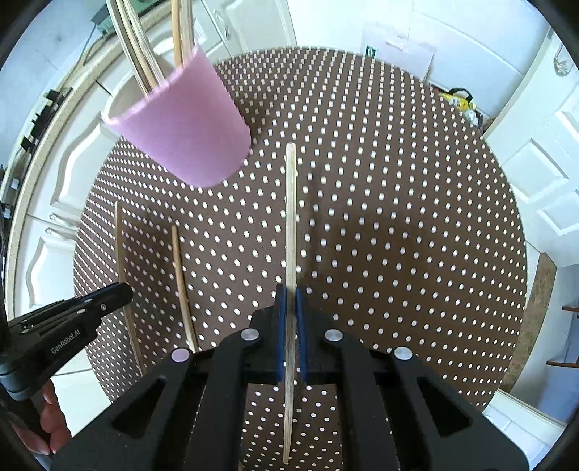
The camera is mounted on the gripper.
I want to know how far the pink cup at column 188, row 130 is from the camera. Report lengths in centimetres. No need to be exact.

Around 12 cm.

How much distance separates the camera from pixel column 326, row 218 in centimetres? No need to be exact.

Around 16 cm.

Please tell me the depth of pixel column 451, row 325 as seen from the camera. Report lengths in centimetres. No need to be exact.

Around 12 cm.

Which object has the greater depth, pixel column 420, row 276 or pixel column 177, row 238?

Pixel column 177, row 238.

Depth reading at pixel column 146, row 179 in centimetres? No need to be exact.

Around 20 cm.

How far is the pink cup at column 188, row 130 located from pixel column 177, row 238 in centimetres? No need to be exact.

Around 10 cm.

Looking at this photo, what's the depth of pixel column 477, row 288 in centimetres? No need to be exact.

Around 12 cm.

